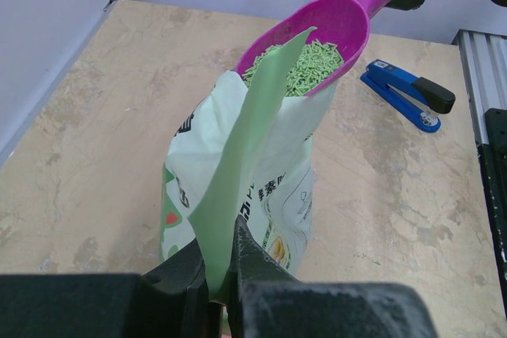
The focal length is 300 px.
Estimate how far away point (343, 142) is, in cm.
47.0
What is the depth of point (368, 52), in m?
0.57
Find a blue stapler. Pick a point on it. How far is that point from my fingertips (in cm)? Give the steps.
Where the fingertips would meet: at (228, 223), depth ≈ 14.8 cm
Blue stapler: at (403, 88), depth ≈ 47.5 cm
Ahead = object depth - fingertip depth = 47.5 - 14.8 = 32.7 cm
Right of the fingertips ≈ 25.9 cm
Down from the fingertips ≈ -15.7 cm
Total distance = sqrt(ahead^2 + right^2 + down^2) = sqrt(32.7^2 + 25.9^2 + (-15.7)^2) = 44.6 cm
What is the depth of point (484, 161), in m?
0.45
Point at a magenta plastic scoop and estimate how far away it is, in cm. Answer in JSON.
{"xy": [340, 17], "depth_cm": 22.8}
